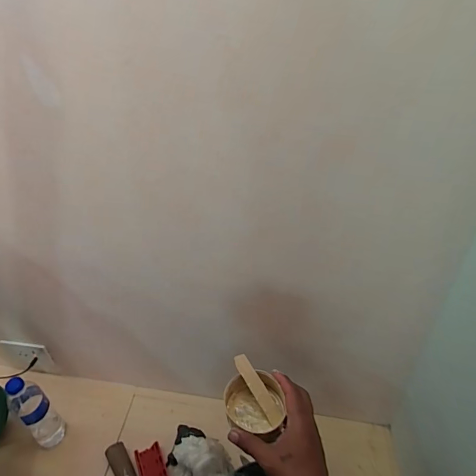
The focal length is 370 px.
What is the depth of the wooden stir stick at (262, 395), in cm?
52.1
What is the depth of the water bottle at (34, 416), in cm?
74.2
